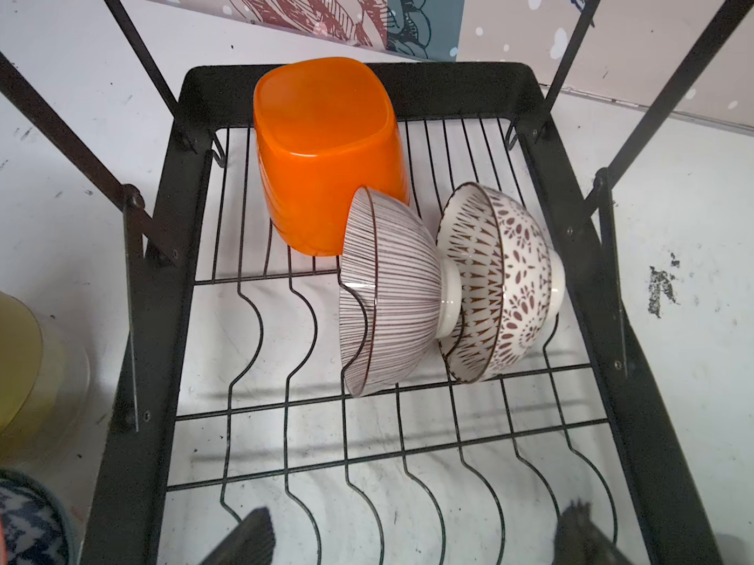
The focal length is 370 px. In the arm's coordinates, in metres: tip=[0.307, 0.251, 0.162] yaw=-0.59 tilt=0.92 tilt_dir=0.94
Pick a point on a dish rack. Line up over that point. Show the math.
Dish rack: at (413, 549)
Where the gripper would land: (399, 515)
Offset right in the picture ≈ 0.009 m
Offset up in the picture ≈ -0.017 m
Picture right, in the arm's axes = (cos(yaw), sin(yaw)) = (cos(-0.59), sin(-0.59)) = (0.831, -0.556)
Picture up, in the arm's axes = (-sin(yaw), cos(yaw)) = (0.556, 0.831)
Move = offset right · picture right + offset up · picture up = 0.009 · (0.831, -0.556) + (-0.017) · (0.556, 0.831) = (-0.002, -0.019) m
New position = tip + move = (0.307, 0.251) + (-0.002, -0.019) = (0.305, 0.232) m
Length of the move = √((-0.002)² + (-0.019)²) = 0.019 m
Lined up to begin with (within 0.02 m)? 0.019 < 0.02, so yes
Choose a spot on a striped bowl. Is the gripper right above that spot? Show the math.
Striped bowl: at (399, 279)
Where the gripper would land: (399, 515)
Offset right in the picture ≈ -0.004 m
Offset up in the picture ≈ 0.095 m
Picture right, in the arm's axes = (cos(yaw), sin(yaw)) = (cos(-0.59), sin(-0.59)) = (0.831, -0.556)
Picture up, in the arm's axes = (-sin(yaw), cos(yaw)) = (0.556, 0.831)
Move = offset right · picture right + offset up · picture up = -0.004 · (0.831, -0.556) + 0.095 · (0.556, 0.831) = (0.049, 0.081) m
New position = tip + move = (0.307, 0.251) + (0.049, 0.081) = (0.356, 0.332) m
Length of the move = √(0.049² + 0.081²) = 0.095 m
Lined up (within 0.02 m)? 0.095 ≥ 0.02, so no
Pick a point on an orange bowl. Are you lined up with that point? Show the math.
Orange bowl: at (323, 111)
Where the gripper would land: (399, 515)
Offset right in the picture ≈ -0.053 m
Offset up in the picture ≈ 0.212 m
Picture right, in the arm's axes = (cos(yaw), sin(yaw)) = (cos(-0.59), sin(-0.59)) = (0.831, -0.556)
Picture up, in the arm's axes = (-sin(yaw), cos(yaw)) = (0.556, 0.831)
Move = offset right · picture right + offset up · picture up = -0.053 · (0.831, -0.556) + 0.212 · (0.556, 0.831) = (0.074, 0.206) m
New position = tip + move = (0.307, 0.251) + (0.074, 0.206) = (0.381, 0.457) m
Length of the move = √(0.074² + 0.206²) = 0.219 m
Lined up (within 0.02 m)? 0.219 ≥ 0.02, so no
